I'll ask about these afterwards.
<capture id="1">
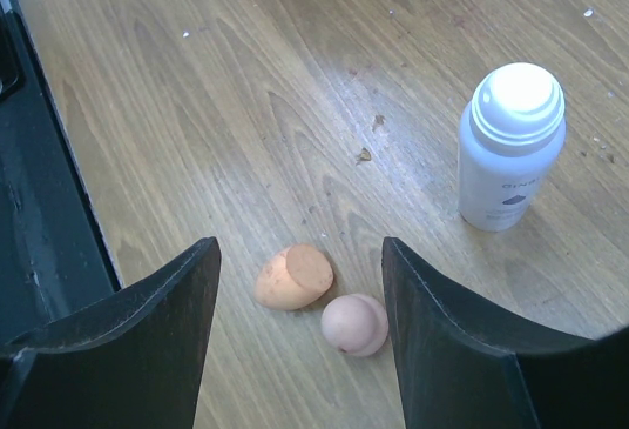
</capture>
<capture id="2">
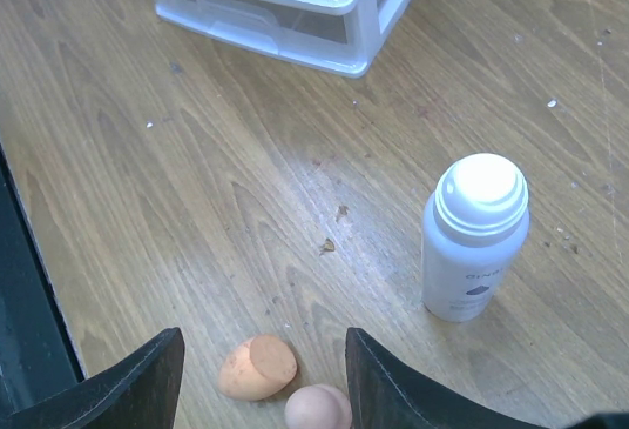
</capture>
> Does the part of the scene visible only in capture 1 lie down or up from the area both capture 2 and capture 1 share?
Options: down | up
down
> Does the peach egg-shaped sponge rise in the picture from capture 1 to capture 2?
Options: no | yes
no
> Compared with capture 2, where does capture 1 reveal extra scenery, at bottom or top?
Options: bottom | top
bottom
